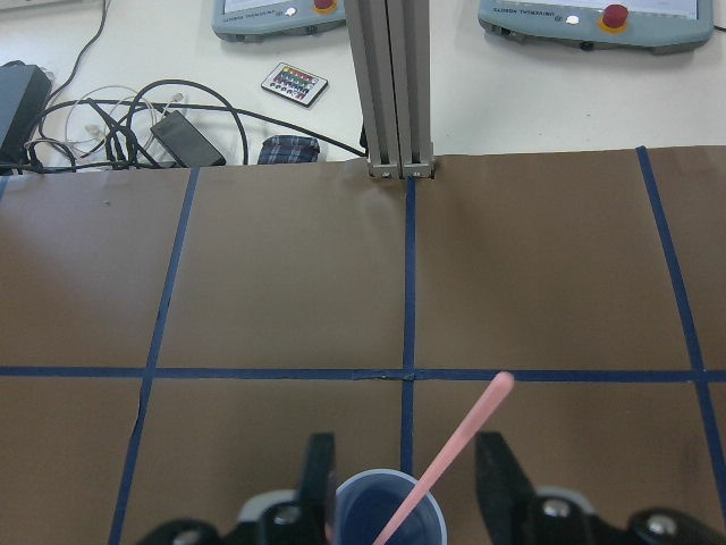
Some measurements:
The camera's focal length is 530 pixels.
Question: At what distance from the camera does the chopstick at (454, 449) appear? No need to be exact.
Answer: 22 cm

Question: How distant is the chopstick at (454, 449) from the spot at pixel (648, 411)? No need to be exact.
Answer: 29 cm

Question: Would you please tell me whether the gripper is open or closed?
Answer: The gripper is open.

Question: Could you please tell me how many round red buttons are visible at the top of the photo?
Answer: Two red buttons

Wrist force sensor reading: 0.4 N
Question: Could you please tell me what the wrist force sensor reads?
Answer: The wrist force sensor reads 0.4 N.

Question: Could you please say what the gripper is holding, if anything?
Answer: Nothing

